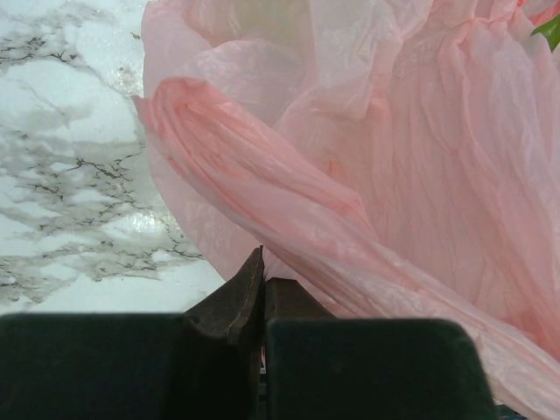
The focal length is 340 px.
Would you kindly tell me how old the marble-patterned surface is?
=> Sorry, the photo can't show its age.
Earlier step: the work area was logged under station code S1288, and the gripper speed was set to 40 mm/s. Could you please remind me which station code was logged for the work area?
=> S1288
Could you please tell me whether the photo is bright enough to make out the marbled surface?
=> Yes, it's bright enough.
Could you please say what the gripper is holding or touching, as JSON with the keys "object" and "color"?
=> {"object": "plastic bag", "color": "pink"}
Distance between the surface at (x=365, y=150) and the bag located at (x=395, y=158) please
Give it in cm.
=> 2.3 cm
